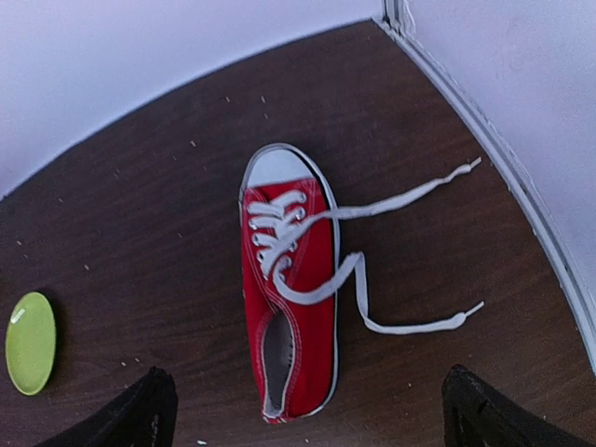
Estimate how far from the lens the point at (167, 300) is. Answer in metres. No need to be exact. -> 0.31 meters
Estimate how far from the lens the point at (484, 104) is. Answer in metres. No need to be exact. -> 0.36 meters
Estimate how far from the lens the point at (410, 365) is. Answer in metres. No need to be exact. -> 0.23 meters
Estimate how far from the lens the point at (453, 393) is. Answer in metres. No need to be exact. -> 0.08 meters
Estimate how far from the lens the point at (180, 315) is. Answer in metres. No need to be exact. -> 0.30 meters
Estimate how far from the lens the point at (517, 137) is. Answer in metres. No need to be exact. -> 0.32 meters
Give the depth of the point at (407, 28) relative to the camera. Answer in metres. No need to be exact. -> 0.46 meters
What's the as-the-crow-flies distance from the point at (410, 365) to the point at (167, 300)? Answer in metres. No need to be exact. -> 0.25 meters
